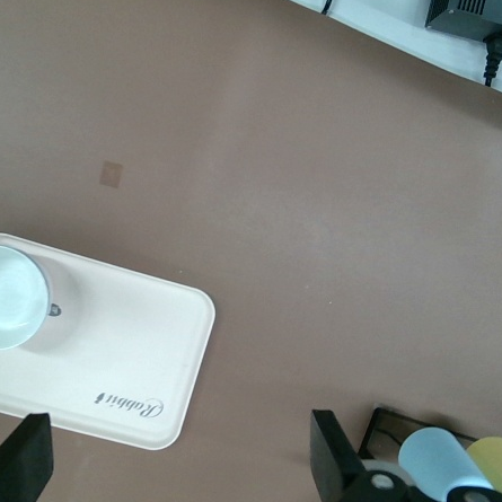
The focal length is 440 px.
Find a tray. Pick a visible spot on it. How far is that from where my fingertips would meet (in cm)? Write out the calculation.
Where the fingertips would meet: at (183, 419), depth ~ 16.4 cm
Tray: at (111, 367), depth ~ 55.8 cm
Forward = object depth - fingertip depth = 55.8 - 16.4 = 39.4 cm
Right of the fingertips ~ -11.8 cm
Down from the fingertips ~ 8.2 cm
Distance = sqrt(forward**2 + right**2 + down**2) = sqrt(39.4**2 + (-11.8)**2 + 8.2**2) = 41.9 cm
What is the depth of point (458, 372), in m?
0.597
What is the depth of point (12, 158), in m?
0.528
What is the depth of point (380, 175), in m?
0.563
